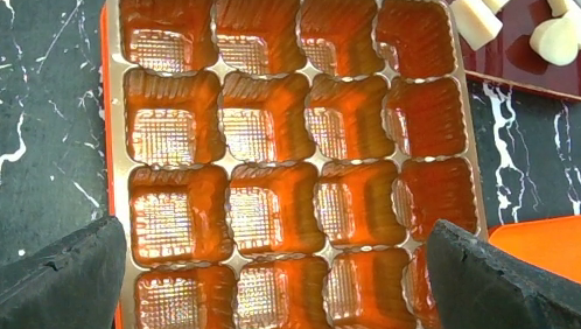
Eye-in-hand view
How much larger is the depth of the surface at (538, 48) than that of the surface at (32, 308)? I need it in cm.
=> around 26.7 centimeters
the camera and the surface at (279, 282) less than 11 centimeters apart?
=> no
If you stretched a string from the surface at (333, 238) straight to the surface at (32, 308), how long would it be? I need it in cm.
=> around 19.9 centimeters
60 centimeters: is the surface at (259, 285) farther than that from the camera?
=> no
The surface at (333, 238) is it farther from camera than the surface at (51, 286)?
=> yes
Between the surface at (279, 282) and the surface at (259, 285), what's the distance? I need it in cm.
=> around 1.1 centimeters
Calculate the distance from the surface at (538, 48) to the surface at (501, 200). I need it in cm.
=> around 11.3 centimeters
